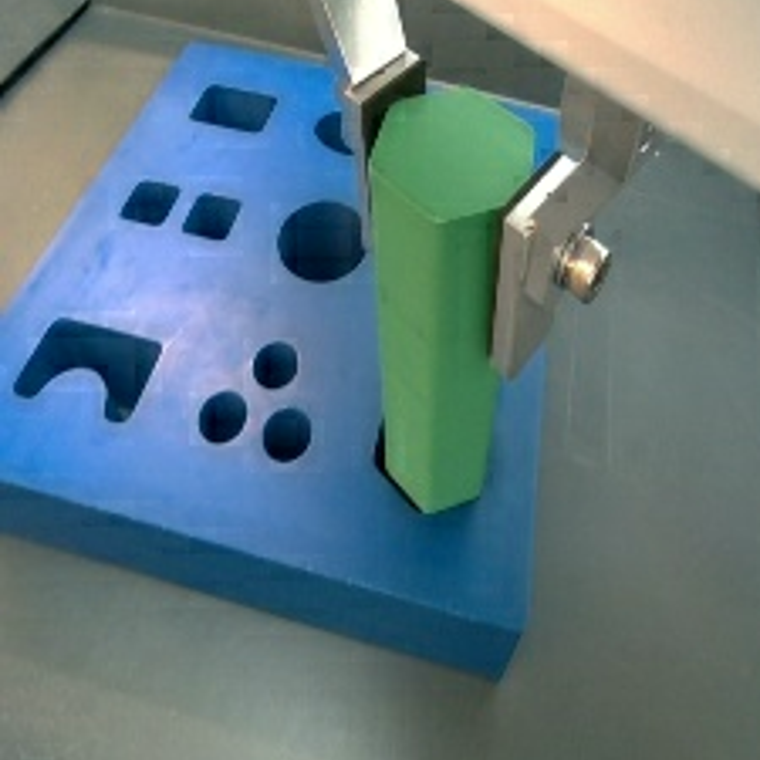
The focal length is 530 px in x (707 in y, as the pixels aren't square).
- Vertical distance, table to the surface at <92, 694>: 0 millimetres
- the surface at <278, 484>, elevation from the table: 49 millimetres
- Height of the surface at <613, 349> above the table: 0 millimetres
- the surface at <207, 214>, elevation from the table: 42 millimetres
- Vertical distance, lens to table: 221 millimetres
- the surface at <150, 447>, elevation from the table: 49 millimetres
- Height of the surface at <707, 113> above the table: 184 millimetres
